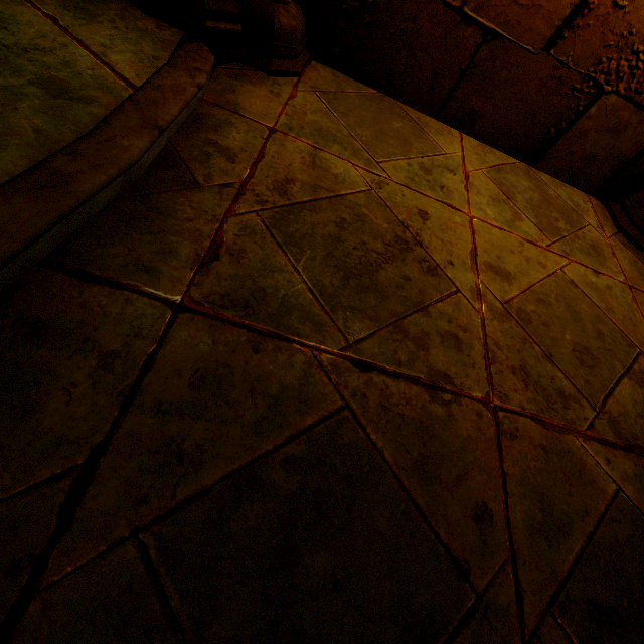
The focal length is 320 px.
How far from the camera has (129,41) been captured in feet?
4.74

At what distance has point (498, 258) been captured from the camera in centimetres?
167

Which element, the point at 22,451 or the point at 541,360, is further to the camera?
the point at 541,360

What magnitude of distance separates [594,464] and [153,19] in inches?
109

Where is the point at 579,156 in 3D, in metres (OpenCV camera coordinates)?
(1.83, -1.18, 2.29)

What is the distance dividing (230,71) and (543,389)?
7.09 ft

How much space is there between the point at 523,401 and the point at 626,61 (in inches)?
84.1

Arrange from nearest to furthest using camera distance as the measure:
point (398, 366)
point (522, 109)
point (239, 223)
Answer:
point (398, 366)
point (239, 223)
point (522, 109)

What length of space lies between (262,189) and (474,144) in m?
1.76

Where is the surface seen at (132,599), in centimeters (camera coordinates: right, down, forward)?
(-38, 56, 65)

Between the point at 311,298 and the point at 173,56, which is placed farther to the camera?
the point at 173,56

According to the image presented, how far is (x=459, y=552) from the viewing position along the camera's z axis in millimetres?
891

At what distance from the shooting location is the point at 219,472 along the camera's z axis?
0.80 metres

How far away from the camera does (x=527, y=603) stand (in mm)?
884

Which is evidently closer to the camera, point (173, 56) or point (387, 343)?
point (387, 343)

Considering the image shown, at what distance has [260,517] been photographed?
78 cm

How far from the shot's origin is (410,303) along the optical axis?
4.27ft

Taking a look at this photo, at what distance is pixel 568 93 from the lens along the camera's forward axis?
79.2 inches

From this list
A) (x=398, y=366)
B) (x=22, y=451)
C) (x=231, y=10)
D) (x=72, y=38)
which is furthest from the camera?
(x=231, y=10)

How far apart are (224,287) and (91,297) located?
368 millimetres

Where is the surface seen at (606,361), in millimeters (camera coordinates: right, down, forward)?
(1352, 189, 1531)

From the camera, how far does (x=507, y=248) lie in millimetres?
1743

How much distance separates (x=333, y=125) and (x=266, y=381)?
5.03 ft
